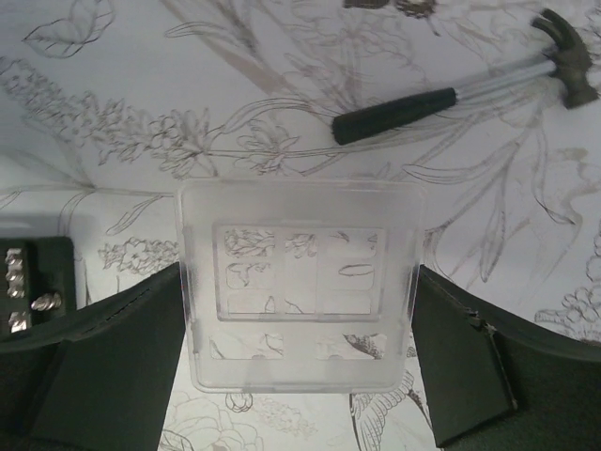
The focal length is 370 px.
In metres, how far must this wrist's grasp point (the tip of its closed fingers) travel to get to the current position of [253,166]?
0.119

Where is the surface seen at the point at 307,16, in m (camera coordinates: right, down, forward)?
(0.003, -0.140, 0.244)

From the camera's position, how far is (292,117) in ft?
0.809

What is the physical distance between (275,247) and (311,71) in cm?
16.2

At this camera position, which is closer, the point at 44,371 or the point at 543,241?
the point at 44,371

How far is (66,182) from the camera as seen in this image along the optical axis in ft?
0.825

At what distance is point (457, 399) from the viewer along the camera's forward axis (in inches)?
3.80

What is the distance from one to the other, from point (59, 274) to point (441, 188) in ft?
0.855

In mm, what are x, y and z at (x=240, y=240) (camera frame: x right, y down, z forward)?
(-21, 4, 126)

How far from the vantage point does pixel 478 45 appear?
24.2cm

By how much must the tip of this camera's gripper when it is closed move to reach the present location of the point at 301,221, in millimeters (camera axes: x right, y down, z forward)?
(5, -20, -24)

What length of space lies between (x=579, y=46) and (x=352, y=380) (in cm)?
24.6

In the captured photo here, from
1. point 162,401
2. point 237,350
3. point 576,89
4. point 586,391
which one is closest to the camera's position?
point 586,391

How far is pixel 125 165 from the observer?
0.820 feet

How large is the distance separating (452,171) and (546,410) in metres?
0.204

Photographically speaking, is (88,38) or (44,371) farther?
(88,38)

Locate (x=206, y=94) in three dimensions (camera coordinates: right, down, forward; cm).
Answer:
(-6.5, -8.9, 24.7)

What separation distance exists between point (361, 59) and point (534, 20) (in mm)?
116

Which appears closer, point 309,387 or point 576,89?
point 309,387

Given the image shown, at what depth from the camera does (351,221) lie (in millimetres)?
126

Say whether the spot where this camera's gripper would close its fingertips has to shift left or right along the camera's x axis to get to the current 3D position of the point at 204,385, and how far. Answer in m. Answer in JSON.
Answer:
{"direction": "left", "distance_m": 0.033}

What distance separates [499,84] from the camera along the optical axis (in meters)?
0.233

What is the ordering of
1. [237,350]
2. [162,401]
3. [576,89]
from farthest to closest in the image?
[576,89], [237,350], [162,401]

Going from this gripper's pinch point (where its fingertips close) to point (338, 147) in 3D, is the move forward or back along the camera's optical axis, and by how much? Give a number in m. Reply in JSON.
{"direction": "forward", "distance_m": 0.098}

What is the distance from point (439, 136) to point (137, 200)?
0.683 feet

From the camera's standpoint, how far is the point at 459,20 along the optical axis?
0.793 feet

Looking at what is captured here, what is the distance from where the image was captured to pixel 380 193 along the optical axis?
0.123 meters
